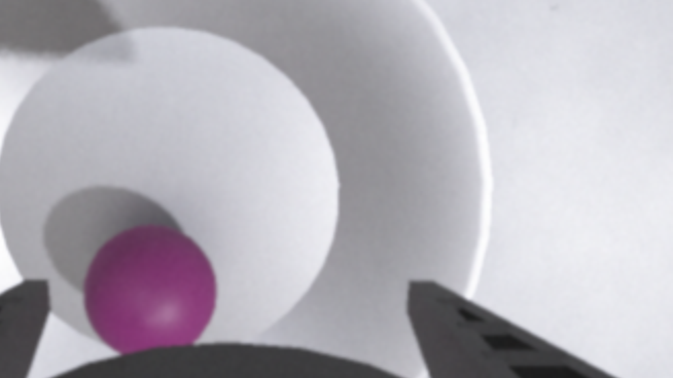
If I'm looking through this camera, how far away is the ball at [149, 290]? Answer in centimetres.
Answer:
about 17.6 cm
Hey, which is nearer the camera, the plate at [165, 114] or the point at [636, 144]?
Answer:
the plate at [165, 114]
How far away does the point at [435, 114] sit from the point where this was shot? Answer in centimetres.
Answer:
about 20.1 cm
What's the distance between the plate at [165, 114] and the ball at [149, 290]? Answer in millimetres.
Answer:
about 57 mm
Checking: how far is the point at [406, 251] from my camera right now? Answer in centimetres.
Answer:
about 21.6 cm
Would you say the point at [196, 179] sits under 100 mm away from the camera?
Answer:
no
